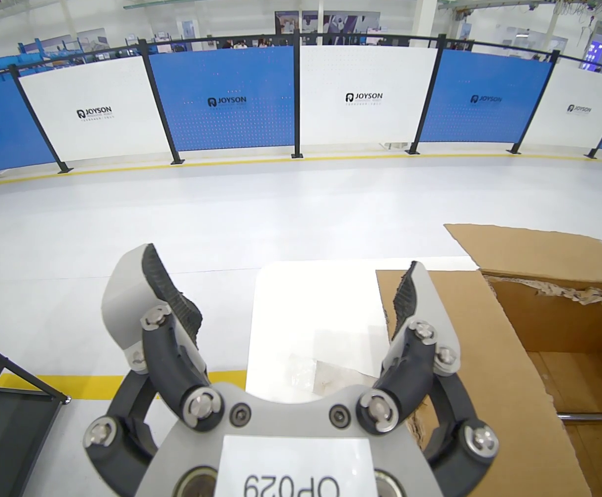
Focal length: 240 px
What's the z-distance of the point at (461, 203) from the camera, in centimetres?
approximately 205.8 cm
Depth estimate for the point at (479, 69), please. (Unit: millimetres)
approximately 2462 mm
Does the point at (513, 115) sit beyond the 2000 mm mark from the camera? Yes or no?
yes
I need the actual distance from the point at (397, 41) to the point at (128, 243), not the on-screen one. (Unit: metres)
approximately 3.260 m
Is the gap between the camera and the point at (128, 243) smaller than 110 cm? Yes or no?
no
